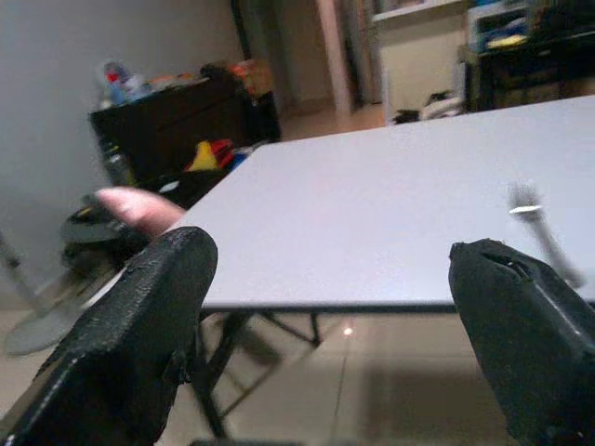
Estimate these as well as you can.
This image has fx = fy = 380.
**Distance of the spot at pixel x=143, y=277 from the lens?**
About 7.2cm

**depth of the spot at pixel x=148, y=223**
About 92.0cm

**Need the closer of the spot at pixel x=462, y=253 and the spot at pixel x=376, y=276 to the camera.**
The spot at pixel x=462, y=253

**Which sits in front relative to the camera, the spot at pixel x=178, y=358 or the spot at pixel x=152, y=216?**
The spot at pixel x=178, y=358

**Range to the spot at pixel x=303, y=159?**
About 83.6cm

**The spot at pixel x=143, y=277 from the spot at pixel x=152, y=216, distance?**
About 91.7cm

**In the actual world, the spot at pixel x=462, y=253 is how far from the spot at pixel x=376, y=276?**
About 30.5cm

